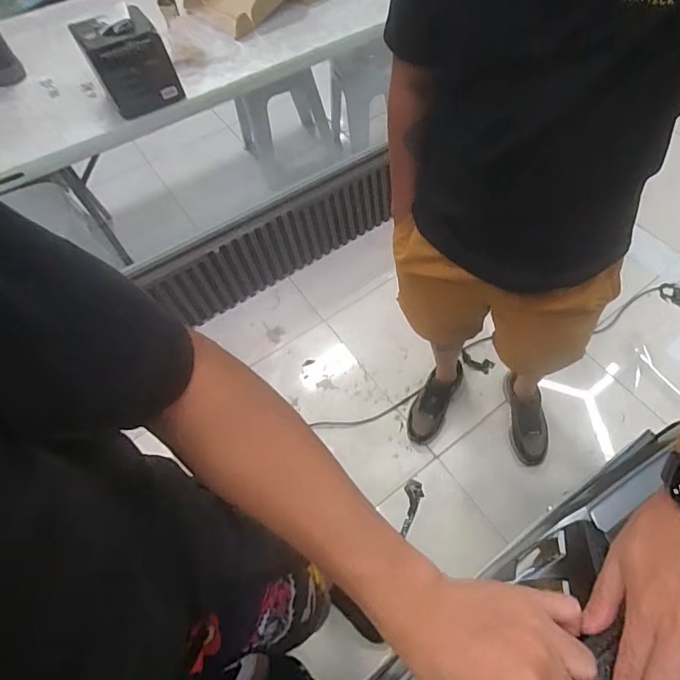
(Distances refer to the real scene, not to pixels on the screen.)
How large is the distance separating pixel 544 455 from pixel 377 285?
0.82 meters

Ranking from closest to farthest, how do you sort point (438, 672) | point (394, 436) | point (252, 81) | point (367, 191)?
point (438, 672)
point (252, 81)
point (394, 436)
point (367, 191)

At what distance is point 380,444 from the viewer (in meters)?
1.46

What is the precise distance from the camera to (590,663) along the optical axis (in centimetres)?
32.3

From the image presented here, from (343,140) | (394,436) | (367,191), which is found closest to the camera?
(394,436)

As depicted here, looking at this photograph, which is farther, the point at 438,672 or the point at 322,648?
the point at 322,648

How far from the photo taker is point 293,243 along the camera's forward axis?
168.5cm

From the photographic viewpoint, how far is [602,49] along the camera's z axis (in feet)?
1.43

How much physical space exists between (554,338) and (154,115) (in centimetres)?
106.4

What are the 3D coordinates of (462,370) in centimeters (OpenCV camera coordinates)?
(39.8, 9.5, 152.1)

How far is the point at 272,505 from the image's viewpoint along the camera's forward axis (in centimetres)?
35.0

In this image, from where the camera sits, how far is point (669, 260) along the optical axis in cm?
160.4

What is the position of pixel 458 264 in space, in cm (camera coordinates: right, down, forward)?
(19.6, -12.5, 77.1)

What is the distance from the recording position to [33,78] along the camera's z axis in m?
1.36

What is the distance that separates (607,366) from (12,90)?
1924 millimetres

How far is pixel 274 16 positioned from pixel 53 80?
604 mm

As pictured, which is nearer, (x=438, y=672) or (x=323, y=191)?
(x=438, y=672)

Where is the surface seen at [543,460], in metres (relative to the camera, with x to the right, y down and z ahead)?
(0.567, 0.329, 1.312)

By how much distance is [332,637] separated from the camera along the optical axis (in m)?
1.17

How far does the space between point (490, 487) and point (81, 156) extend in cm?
134.7

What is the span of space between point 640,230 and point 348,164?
1.13 m

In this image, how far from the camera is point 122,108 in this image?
1.19 m

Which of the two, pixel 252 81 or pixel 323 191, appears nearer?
pixel 252 81
